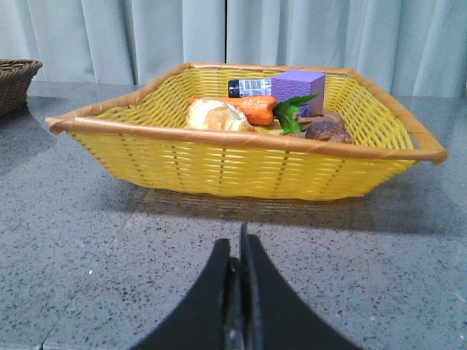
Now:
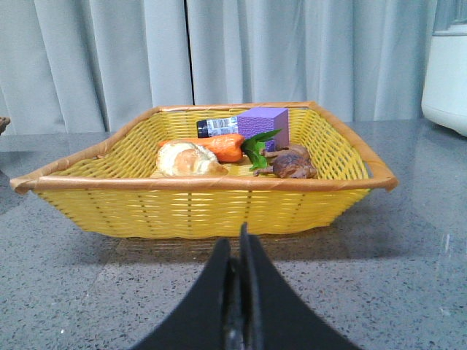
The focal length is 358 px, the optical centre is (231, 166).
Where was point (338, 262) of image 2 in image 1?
[369, 234]
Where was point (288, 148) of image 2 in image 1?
[323, 115]
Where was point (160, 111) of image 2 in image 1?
[192, 67]
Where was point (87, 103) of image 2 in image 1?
[118, 54]
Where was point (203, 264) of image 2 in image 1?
[230, 223]
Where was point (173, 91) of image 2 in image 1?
[205, 48]
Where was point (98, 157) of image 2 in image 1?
[129, 107]
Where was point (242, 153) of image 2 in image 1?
[273, 117]
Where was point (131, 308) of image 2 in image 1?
[158, 257]
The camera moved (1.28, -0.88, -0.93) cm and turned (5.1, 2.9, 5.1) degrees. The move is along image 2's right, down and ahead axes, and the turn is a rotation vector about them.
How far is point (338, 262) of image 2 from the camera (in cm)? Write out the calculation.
Same point in image 1: (369, 234)
Lens distortion: small
Without the rotation = (369, 234) rotated by (-5.1, -2.9, -5.1) degrees = (358, 254)
Disparity in x = 358 − 338 = 20 px
Pixels from centre = 358 − 231 = 127 px
Depth = (focal length × move right − pixels from centre × move ahead) / disparity = (358 × 1.28 − 127 × (-0.93)) / 20 = (458.24 − (-118.11)) / 20 = 576.35 / 20 = 28.8 cm
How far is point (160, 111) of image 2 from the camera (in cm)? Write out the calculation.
Same point in image 1: (192, 67)
Lens distortion: small
Without the rotation = (192, 67) rotated by (-5.1, -2.9, -5.1) degrees = (167, 105)
Disparity in x = 167 − 160 = 7 px, too small to triangulate
Estimated depth ≈ 61.5 cm
